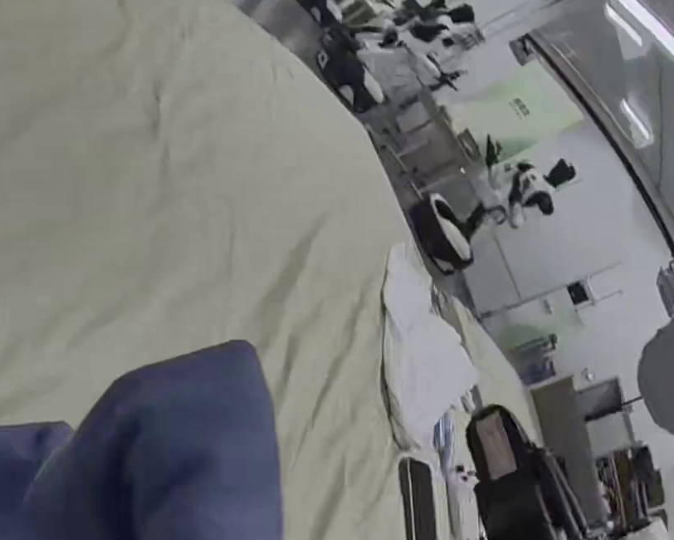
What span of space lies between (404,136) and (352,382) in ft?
19.084

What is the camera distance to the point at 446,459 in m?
0.709

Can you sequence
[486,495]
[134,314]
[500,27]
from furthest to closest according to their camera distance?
1. [500,27]
2. [134,314]
3. [486,495]

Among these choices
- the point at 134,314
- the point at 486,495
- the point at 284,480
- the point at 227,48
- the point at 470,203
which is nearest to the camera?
the point at 486,495

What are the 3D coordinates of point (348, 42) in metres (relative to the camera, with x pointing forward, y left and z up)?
(4.420, -0.225, 2.217)

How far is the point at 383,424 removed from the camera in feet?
1.877

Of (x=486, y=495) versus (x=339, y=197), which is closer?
(x=486, y=495)

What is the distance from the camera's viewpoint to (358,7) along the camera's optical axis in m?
6.267

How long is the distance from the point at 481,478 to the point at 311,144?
661 mm

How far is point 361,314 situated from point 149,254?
356mm

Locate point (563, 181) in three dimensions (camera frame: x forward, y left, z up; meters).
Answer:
(4.051, -2.050, 0.856)

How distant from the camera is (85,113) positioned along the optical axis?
0.363 m

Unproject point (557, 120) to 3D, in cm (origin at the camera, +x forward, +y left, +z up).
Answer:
(482.2, -243.9, 168.1)

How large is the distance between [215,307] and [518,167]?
4.311 metres

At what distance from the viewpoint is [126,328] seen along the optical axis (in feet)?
0.980

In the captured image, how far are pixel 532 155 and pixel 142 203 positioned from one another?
199.56 inches

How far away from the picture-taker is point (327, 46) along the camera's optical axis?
14.525 feet

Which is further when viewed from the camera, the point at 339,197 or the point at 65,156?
the point at 339,197

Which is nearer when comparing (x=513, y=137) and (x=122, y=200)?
(x=122, y=200)

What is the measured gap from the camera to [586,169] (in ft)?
15.353

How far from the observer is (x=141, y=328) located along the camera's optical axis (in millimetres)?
311

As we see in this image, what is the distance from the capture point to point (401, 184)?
476.3cm

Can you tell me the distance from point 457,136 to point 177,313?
201.47 inches
